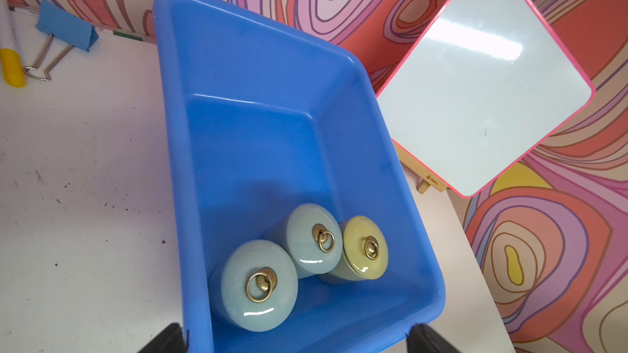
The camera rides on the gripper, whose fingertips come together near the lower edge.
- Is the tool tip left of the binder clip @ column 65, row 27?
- No.
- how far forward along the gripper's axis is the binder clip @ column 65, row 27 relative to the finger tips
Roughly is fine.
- 29 cm.
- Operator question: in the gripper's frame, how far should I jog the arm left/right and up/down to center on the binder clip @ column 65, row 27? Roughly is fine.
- Left 28 cm, then up 14 cm.
